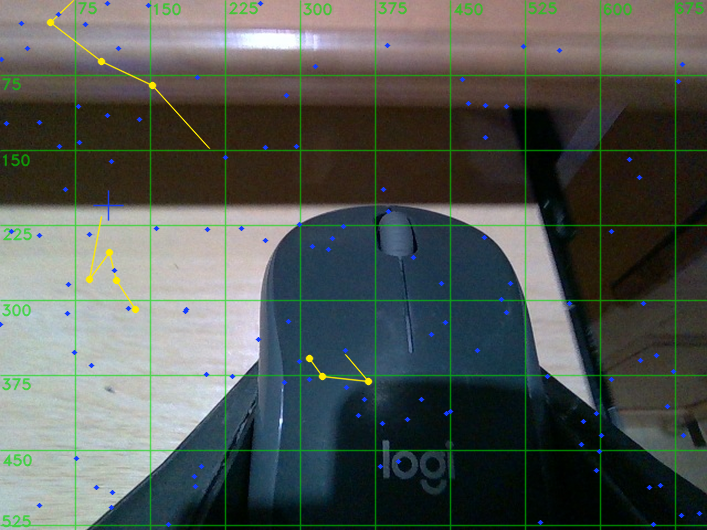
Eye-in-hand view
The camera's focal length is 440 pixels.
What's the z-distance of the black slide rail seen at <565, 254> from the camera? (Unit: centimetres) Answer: 17.4
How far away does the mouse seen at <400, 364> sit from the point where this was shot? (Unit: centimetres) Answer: 7.6
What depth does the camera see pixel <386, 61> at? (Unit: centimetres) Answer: 12.2
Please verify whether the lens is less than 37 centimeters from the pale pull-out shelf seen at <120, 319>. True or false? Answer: True.
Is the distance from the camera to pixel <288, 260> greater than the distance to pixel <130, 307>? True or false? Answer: False.
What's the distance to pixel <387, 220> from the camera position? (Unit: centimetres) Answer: 9.6
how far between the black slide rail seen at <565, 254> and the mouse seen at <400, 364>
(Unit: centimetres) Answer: 12.6
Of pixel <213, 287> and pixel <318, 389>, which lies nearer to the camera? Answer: pixel <318, 389>
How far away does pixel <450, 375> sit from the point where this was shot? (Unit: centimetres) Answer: 7.6
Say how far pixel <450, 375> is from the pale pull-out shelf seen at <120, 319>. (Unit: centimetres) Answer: 12.8
